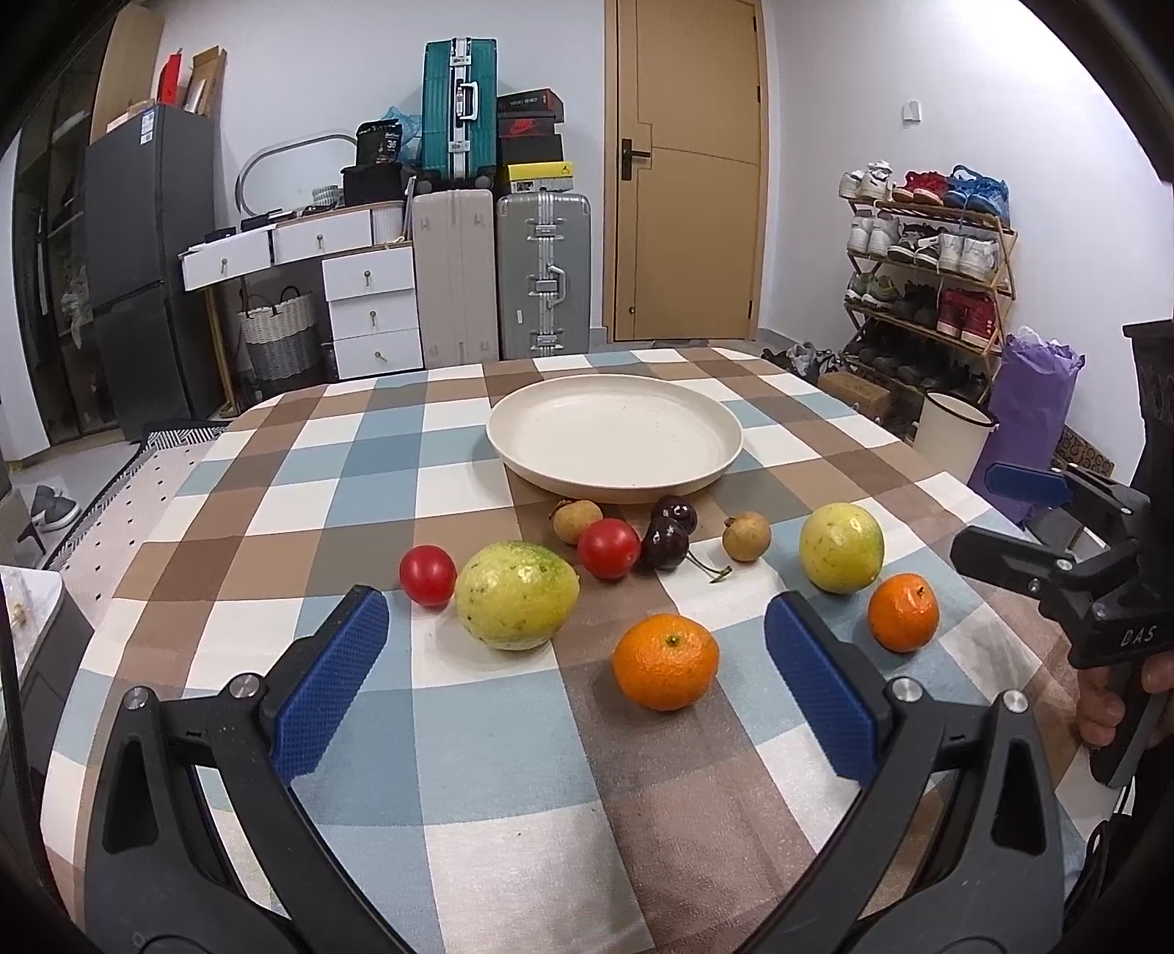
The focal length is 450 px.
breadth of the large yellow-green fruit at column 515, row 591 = 4.6 cm
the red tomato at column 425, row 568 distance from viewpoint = 20.3 cm
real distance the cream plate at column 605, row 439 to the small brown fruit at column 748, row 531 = 16.1 cm
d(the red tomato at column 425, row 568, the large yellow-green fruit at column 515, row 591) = 5.9 cm
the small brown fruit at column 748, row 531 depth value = 23.0 cm
